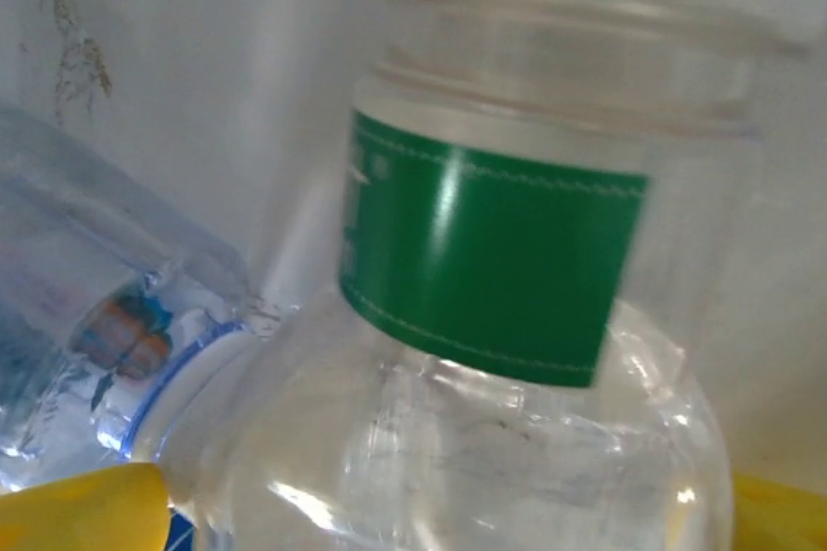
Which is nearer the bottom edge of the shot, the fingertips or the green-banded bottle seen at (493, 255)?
the fingertips
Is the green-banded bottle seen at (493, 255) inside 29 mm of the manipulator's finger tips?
no
